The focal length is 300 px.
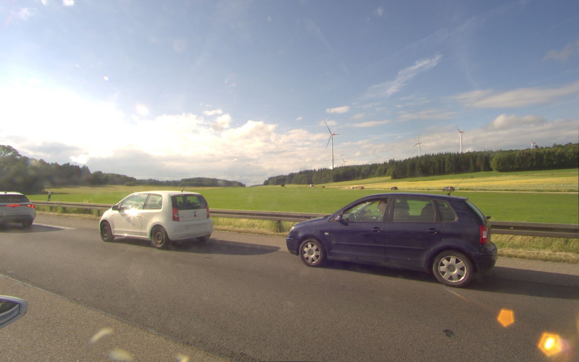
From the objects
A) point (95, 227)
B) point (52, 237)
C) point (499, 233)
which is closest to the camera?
point (499, 233)

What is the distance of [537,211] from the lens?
3304cm

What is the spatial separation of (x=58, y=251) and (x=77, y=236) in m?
2.68

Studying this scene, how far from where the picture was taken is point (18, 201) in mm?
11761

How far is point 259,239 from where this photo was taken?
9.13 meters

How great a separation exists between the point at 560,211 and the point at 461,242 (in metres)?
39.0

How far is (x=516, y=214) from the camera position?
30.7 metres

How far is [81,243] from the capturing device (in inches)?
326

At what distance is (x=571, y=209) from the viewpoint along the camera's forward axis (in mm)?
34386

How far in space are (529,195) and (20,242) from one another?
265ft

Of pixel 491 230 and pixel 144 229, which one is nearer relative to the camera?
pixel 491 230

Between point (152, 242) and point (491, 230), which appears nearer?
point (491, 230)

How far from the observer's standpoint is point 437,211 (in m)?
4.83

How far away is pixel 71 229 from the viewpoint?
36.8 feet

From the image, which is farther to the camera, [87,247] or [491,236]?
[87,247]

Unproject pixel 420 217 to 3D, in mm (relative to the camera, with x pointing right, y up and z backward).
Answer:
(2647, -592, -5988)

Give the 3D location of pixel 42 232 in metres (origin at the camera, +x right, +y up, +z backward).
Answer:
(-8.74, -1.55, -10.44)

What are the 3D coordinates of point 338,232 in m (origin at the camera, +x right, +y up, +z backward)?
(0.90, -0.81, -5.49)

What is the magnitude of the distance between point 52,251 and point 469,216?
9006mm

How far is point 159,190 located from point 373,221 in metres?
5.70

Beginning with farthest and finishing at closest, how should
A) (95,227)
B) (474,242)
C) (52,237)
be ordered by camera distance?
(95,227)
(52,237)
(474,242)

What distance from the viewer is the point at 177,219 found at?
758 centimetres

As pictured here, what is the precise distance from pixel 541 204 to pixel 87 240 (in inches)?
2098
